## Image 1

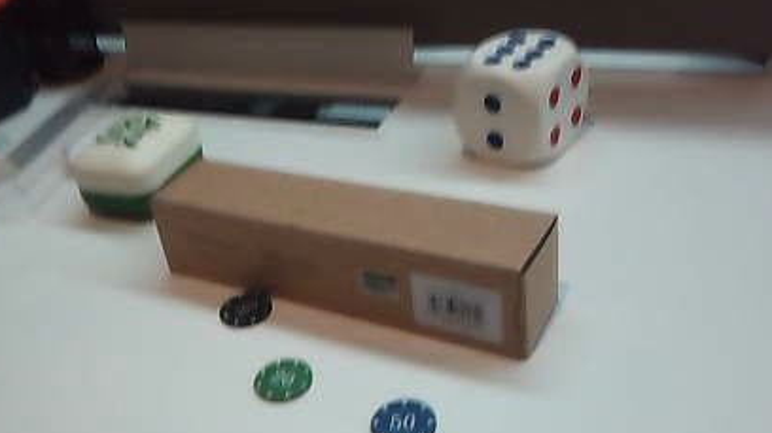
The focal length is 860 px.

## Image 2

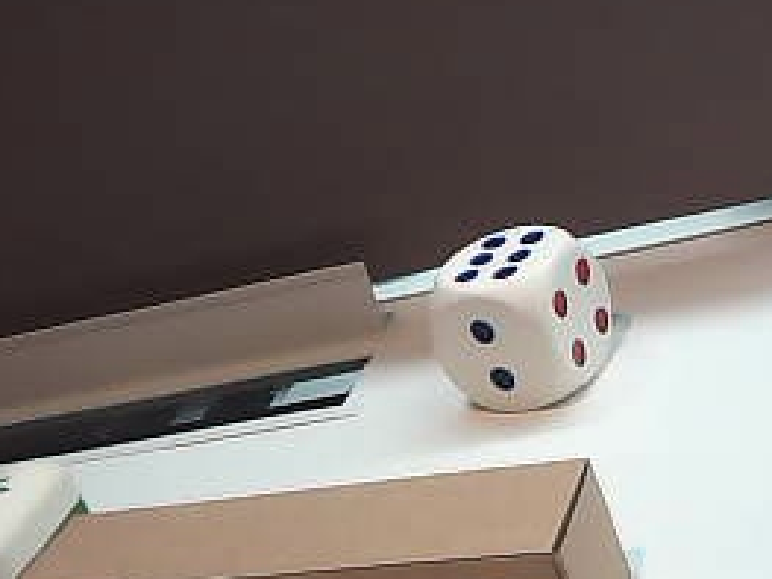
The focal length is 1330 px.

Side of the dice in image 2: right.
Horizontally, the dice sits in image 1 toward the right.
